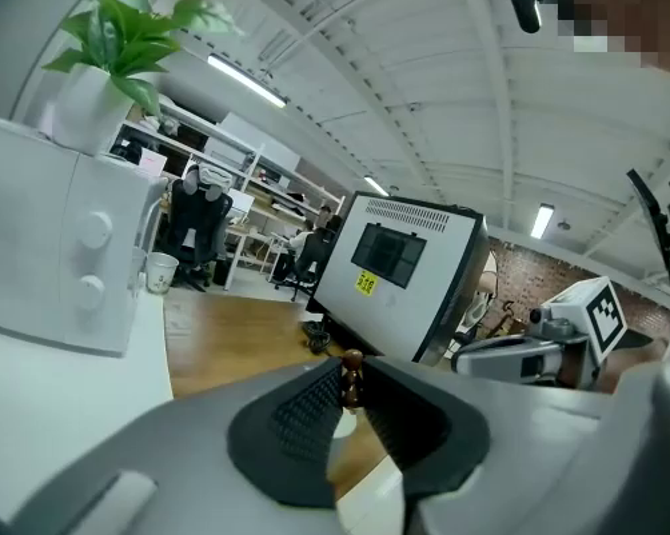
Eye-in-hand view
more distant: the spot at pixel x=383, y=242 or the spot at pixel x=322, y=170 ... the spot at pixel x=322, y=170
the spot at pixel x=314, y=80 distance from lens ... 2.050 meters
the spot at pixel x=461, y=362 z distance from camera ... 0.165 meters
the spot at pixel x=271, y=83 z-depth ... 2.312 meters
